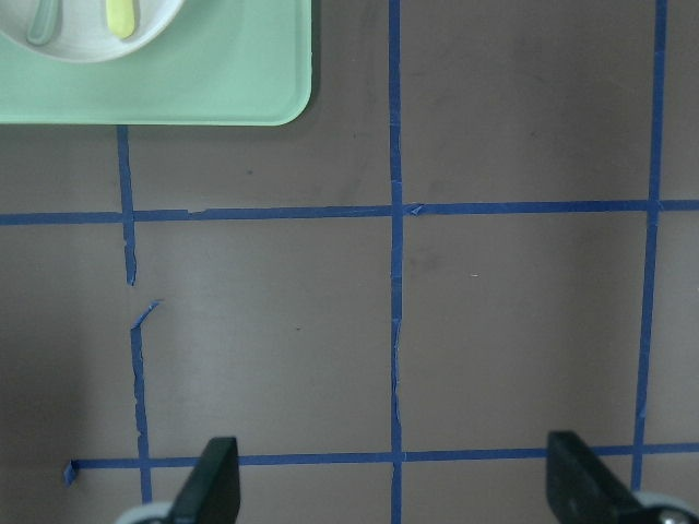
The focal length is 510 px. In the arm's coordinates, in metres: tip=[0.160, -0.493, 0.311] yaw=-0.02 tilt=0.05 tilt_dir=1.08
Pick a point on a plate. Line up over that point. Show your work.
Plate: at (83, 38)
Spot straight below the gripper: (360, 305)
Error right in the image ~ -0.235 m
Error up in the image ~ 0.241 m
Image right, in the arm's axes = (cos(yaw), sin(yaw)) = (cos(-0.02), sin(-0.02)) = (1.000, -0.020)
Image up, in the arm's axes = (-sin(yaw), cos(yaw)) = (0.020, 1.000)
Move = error right * image right + error up * image up = -0.235 * (1.000, -0.020) + 0.241 * (0.020, 1.000) = (-0.230, 0.246) m
New position = tip + move = (0.160, -0.493) + (-0.230, 0.246) = (-0.070, -0.247) m
Length of the move = sqrt((-0.230)**2 + 0.246**2) = 0.337 m
Already lined up (within 0.02 m)? 0.337 >= 0.02, so no
